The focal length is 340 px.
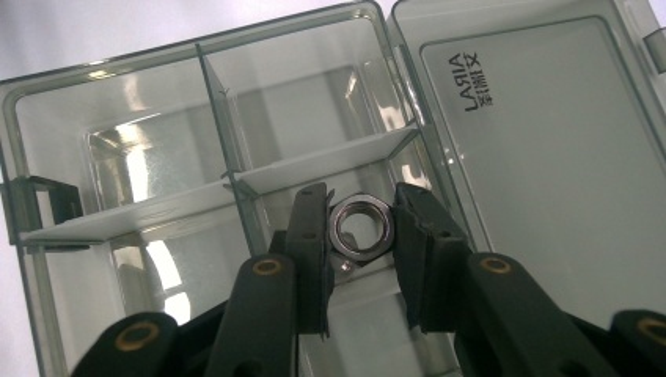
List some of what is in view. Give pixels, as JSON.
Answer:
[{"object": "steel hex nut", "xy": [360, 228]}]

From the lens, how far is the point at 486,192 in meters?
0.156

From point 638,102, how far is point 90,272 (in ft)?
0.872

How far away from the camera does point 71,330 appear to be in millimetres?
137

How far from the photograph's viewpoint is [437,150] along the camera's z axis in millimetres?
119

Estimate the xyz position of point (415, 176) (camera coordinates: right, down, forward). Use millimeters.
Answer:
(38, -5, 156)

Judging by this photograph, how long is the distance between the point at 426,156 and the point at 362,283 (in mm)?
62

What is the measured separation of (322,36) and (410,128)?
7.6 centimetres

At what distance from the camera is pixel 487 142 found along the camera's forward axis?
15.7 centimetres

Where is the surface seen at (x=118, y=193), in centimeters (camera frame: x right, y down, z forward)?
(-9.2, 0.2, 14.6)

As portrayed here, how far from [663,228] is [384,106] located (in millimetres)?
144

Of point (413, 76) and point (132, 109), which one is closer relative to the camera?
point (413, 76)

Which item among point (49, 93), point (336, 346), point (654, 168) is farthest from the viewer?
point (654, 168)

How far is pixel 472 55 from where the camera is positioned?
15.0cm

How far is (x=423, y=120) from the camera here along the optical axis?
11.8 centimetres

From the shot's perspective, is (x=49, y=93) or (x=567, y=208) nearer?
(x=49, y=93)

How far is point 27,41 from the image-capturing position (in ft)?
0.499

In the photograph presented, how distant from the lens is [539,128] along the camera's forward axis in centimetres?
16.3
